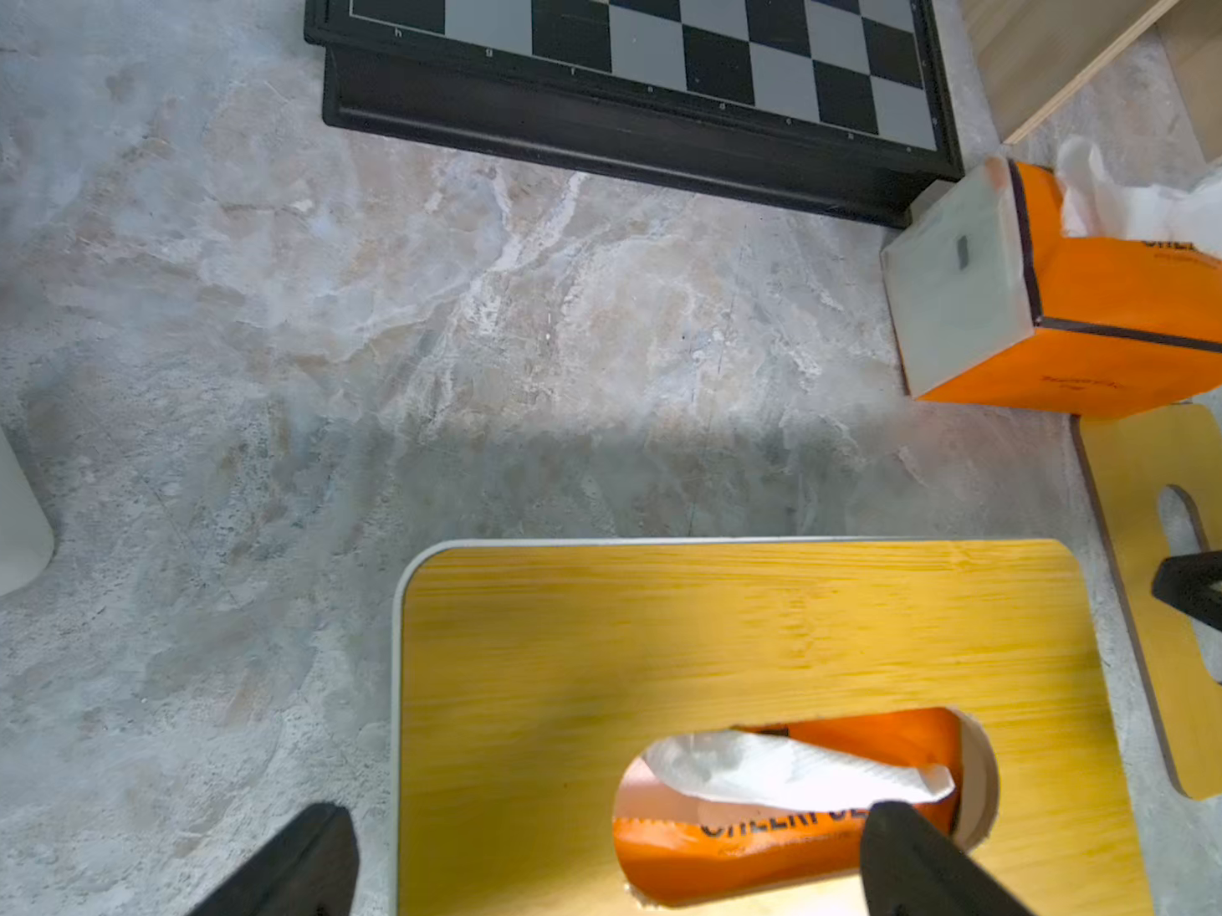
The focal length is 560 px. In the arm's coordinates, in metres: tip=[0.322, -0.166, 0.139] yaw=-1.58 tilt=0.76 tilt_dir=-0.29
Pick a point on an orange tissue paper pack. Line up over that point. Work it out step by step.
Orange tissue paper pack: pixel (736, 856)
Where the gripper would land: (560, 779)
Gap right in the picture ≈ 0.049 m
Gap up in the picture ≈ -0.021 m
Picture right, in the arm's axes = (cos(yaw), sin(yaw)) = (cos(-1.58), sin(-1.58)) = (-0.009, -1.000)
Picture up, in the arm's axes = (-sin(yaw), cos(yaw)) = (1.000, -0.009)
Move = gap right * picture right + gap up * picture up = 0.049 * (-0.009, -1.000) + (-0.021) * (1.000, -0.009) = (-0.021, -0.049) m
Target = tip + move = (0.322, -0.166) + (-0.021, -0.049) = (0.301, -0.215) m
Distance to move = sqrt((-0.021)^2 + (-0.049)^2) = 0.053 m
Lined up before moving (within 0.02 m)? 0.053 >= 0.02, so no
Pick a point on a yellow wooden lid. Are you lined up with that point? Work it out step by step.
Yellow wooden lid: pixel (728, 634)
Where the gripper would land: (560, 779)
Gap right in the picture ≈ 0.048 m
Gap up in the picture ≈ 0.033 m
Picture right, in the arm's axes = (cos(yaw), sin(yaw)) = (cos(-1.58), sin(-1.58)) = (-0.009, -1.000)
Picture up, in the arm's axes = (-sin(yaw), cos(yaw)) = (1.000, -0.009)
Move = gap right * picture right + gap up * picture up = 0.048 * (-0.009, -1.000) + 0.033 * (1.000, -0.009) = (0.033, -0.048) m
Target = tip + move = (0.322, -0.166) + (0.033, -0.048) = (0.355, -0.214) m
Distance to move = sqrt(0.033^2 + (-0.048)^2) = 0.058 m
Lined up (within 0.02 m)? 0.058 >= 0.02, so no
